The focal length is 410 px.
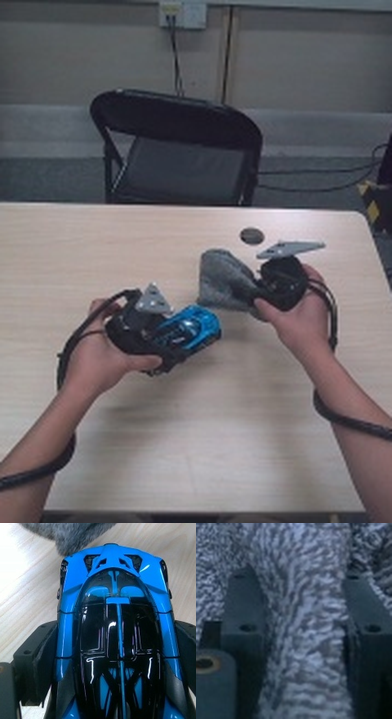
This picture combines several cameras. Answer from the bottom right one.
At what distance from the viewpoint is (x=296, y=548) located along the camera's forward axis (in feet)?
0.294

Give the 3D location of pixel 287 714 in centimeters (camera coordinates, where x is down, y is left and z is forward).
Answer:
(1.7, 0.1, 7.6)

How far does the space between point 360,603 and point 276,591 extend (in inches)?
0.72

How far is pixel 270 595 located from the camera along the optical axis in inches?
3.56

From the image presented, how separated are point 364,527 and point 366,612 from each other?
0.043m

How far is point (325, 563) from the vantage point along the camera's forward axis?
88 mm

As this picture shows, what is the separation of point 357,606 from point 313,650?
15mm

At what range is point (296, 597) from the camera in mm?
85

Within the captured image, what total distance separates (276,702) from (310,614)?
0.018 m

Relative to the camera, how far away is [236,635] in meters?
0.077

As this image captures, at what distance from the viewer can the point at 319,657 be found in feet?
0.260

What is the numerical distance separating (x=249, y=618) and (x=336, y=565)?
0.023 m

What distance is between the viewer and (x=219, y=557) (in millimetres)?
126

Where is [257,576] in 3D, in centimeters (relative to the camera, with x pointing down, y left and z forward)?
(-1.1, 0.9, 9.8)

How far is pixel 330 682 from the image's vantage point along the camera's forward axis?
7.8cm

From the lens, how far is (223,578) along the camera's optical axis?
12.1 centimetres

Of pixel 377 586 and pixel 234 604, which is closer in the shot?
pixel 234 604

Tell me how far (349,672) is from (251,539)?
0.146 feet

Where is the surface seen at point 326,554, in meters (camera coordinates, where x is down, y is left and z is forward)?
(-0.015, -0.007, 0.089)
